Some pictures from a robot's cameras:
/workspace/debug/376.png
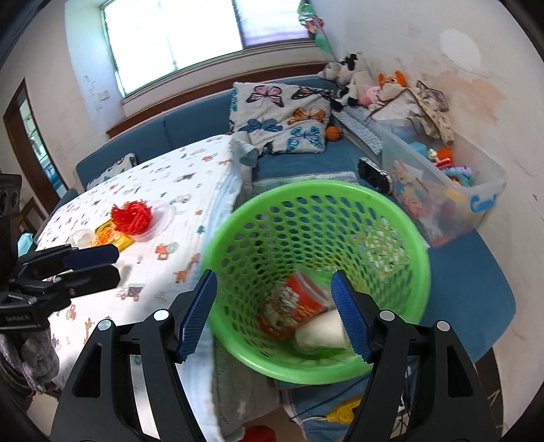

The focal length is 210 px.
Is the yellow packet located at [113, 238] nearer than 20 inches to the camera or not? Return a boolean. True
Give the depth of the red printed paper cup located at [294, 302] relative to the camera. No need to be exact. 11 inches
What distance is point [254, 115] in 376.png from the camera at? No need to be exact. 42 inches
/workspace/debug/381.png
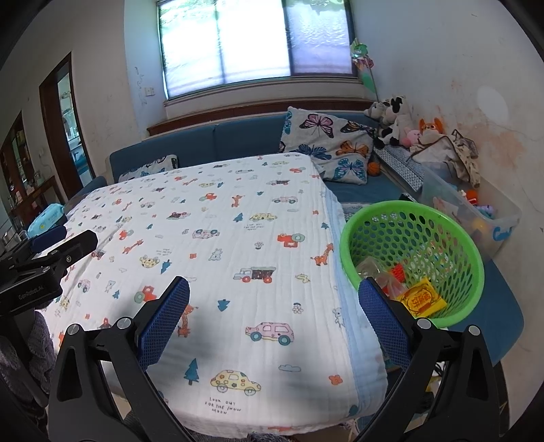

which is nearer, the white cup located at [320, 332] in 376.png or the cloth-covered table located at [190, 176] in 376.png The white cup
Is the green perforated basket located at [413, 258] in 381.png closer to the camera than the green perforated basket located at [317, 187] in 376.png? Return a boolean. False
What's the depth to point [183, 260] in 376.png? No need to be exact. 10 inches
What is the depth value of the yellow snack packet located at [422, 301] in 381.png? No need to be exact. 11 inches
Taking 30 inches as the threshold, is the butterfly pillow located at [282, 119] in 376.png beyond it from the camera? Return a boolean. True
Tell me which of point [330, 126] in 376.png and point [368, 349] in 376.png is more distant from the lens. Point [330, 126] in 376.png
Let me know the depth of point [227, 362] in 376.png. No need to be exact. 7 inches
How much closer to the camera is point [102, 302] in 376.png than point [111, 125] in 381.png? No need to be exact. 44 inches
